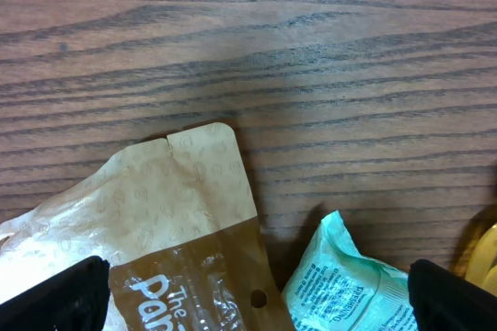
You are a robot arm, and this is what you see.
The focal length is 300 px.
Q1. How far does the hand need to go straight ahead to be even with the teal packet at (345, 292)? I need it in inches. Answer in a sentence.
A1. The fingertips would draw level with the teal packet at (345, 292) after a forward move of 0.7 in.

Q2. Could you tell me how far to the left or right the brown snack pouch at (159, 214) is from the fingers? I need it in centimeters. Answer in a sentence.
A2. Measured sideways from the fingers, the position of the brown snack pouch at (159, 214) is 4.1 cm to the left.

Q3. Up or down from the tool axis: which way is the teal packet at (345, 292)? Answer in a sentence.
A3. For pointing at the teal packet at (345, 292), the required vertical shift in the gripper's frame is down.

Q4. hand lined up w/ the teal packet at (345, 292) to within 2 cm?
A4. No.

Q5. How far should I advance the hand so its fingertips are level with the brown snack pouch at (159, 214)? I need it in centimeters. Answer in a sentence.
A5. The brown snack pouch at (159, 214) lies ahead of the gripper tips, along the gripper axis, by 2.5 cm.

